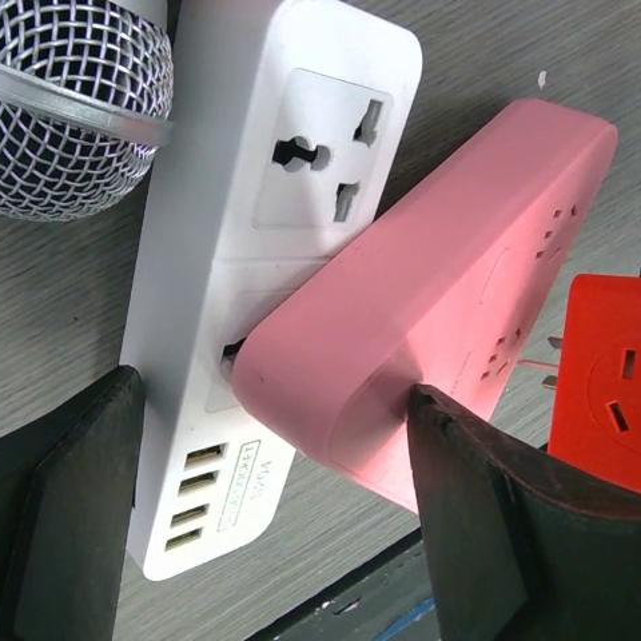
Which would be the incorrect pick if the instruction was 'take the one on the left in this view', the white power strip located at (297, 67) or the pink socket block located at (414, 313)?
The pink socket block
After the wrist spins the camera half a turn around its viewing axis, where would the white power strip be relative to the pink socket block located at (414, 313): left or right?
Right
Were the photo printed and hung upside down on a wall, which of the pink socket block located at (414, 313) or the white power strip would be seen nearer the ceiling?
The pink socket block
